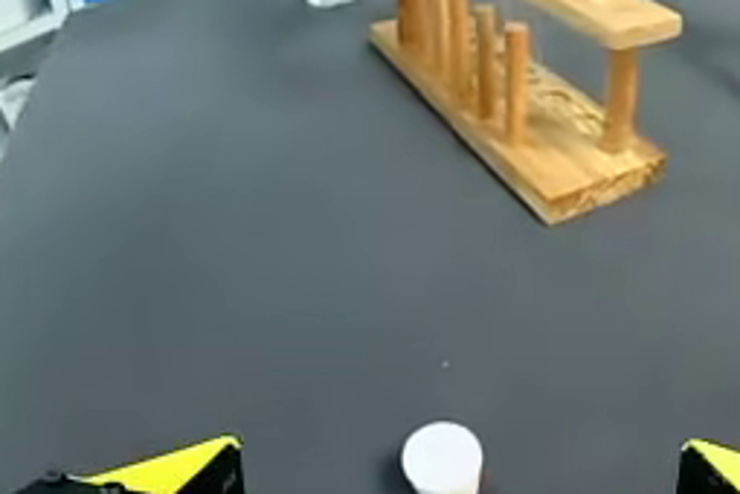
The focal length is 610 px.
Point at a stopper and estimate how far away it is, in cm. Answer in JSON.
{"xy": [445, 472], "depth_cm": 15.3}
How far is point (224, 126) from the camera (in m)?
0.358
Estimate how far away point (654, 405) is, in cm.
19.2
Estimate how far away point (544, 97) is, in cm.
32.6
